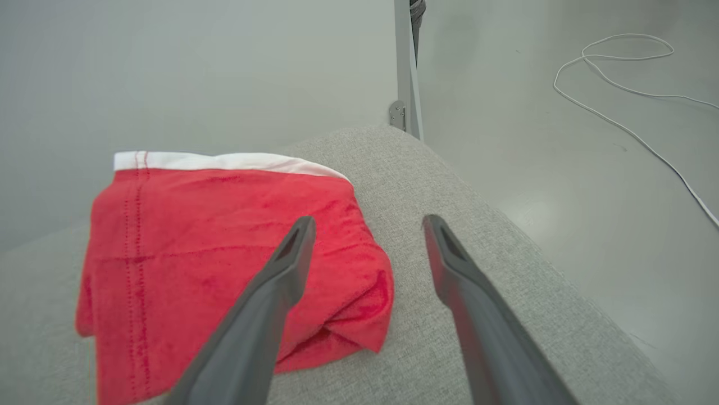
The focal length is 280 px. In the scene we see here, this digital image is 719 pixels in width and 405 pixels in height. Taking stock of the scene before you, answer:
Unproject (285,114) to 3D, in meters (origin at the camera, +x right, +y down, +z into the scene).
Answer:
(-0.138, -0.163, 0.509)

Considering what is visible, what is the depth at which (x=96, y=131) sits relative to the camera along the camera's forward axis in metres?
0.420

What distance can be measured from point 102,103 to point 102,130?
0.048m

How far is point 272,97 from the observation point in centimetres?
48.0

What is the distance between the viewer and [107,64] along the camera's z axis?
1.209 feet

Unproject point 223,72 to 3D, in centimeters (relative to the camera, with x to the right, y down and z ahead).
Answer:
(-21.4, -20.4, 42.6)

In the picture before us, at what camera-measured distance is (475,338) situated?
65mm

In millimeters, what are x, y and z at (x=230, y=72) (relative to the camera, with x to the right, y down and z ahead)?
(-205, -204, 429)

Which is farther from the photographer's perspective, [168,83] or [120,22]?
[168,83]

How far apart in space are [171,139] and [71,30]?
0.187 meters

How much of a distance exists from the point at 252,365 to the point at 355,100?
0.542 m

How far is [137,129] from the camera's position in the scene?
44.1 cm

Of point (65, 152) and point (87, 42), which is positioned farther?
point (65, 152)

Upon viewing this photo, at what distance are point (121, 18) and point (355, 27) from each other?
0.323m

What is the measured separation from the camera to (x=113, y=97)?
0.398m

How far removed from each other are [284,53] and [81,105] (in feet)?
1.019

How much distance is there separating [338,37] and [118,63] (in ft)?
1.057

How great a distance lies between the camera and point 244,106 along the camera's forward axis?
18.64 inches

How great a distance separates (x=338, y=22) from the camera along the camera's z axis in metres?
0.432

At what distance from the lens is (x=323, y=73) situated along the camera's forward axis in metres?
0.478
